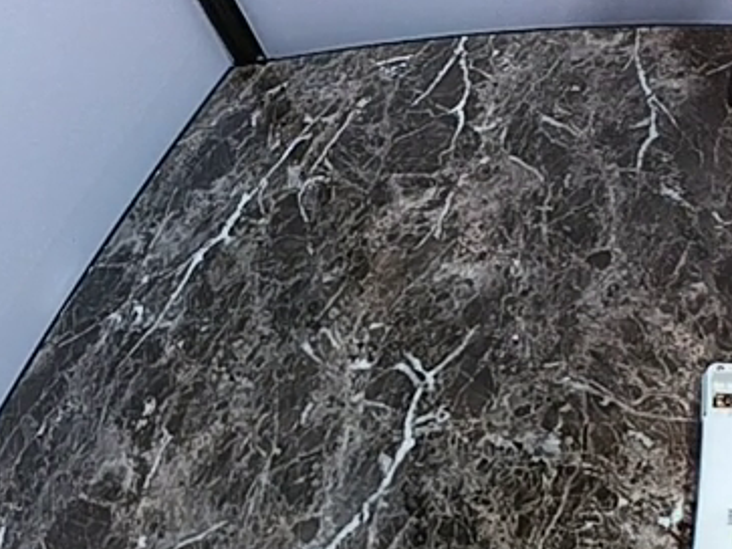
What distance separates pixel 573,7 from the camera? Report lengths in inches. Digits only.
26.7
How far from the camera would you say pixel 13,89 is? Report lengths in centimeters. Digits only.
58.3
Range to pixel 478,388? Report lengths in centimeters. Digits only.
40.2
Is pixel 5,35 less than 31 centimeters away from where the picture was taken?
No
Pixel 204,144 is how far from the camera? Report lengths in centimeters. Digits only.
71.0
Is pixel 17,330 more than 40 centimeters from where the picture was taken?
Yes
